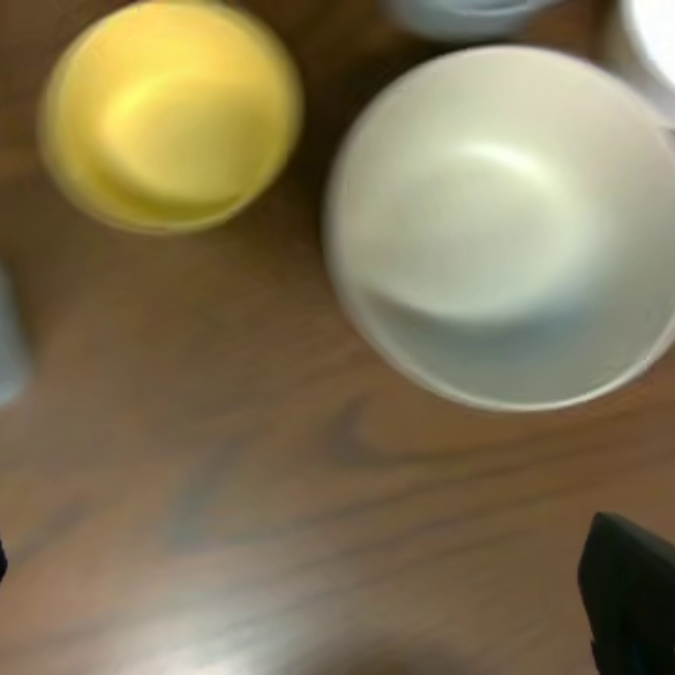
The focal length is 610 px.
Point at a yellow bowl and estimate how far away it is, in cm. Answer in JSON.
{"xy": [171, 94], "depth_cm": 34.2}
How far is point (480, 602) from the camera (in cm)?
31.1
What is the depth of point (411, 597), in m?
0.311
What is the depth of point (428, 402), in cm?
32.3
